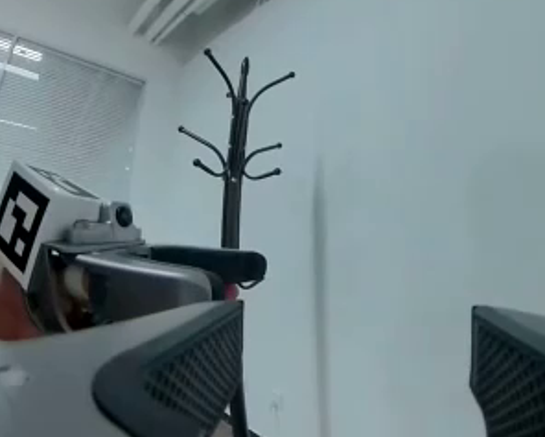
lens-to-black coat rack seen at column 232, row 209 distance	83.3 centimetres.
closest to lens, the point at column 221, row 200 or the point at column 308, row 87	The point at column 308, row 87.
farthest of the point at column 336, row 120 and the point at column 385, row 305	The point at column 336, row 120.
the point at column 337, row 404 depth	103.4 centimetres.
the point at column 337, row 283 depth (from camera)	104.3 centimetres.
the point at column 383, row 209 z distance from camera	90.1 centimetres.
